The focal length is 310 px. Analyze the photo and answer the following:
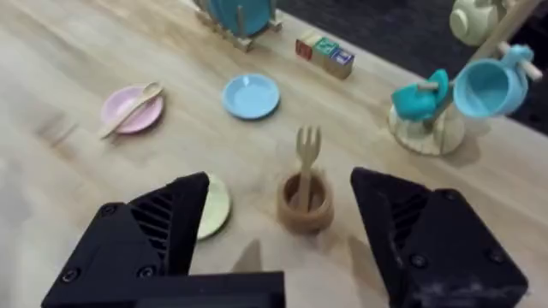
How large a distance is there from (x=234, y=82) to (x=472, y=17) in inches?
11.56

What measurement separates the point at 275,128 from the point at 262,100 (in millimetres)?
48

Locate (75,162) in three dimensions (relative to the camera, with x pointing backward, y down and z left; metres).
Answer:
(-0.398, 0.016, 0.257)

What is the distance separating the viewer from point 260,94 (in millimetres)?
449

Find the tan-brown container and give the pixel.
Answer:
(306,222)

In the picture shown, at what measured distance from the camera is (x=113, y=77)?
46.7 centimetres

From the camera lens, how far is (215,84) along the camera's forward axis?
46.3 cm

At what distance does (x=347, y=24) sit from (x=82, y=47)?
158.9 centimetres

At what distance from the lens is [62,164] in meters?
0.396

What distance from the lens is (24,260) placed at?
340 millimetres

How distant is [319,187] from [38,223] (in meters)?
0.323

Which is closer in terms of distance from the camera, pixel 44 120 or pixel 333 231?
pixel 333 231

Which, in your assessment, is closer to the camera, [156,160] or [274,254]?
[274,254]

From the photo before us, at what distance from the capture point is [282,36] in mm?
516

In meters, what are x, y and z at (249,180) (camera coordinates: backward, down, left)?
(-0.389, 0.038, 0.035)

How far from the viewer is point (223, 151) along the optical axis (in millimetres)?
408

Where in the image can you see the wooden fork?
(306, 162)

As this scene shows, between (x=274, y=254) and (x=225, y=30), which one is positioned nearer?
(x=274, y=254)

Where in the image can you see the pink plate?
(120, 108)

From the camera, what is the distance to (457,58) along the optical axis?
1.666m
